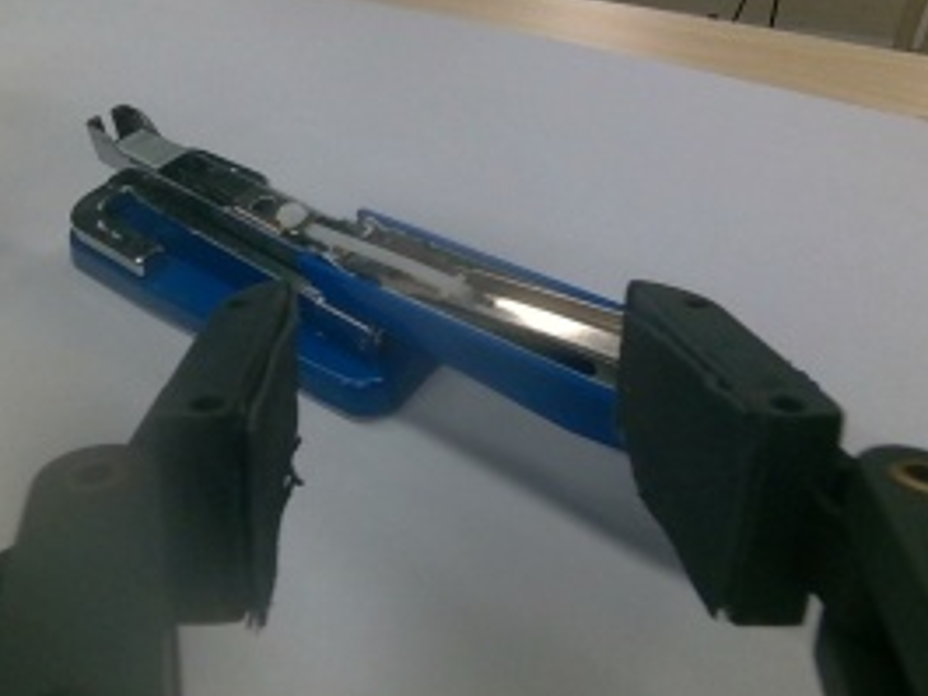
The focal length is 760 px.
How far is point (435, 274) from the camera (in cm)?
17.5
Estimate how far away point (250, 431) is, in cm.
7.2
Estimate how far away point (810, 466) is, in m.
0.071
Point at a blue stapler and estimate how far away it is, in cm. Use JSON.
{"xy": [187, 232], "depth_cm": 21.7}
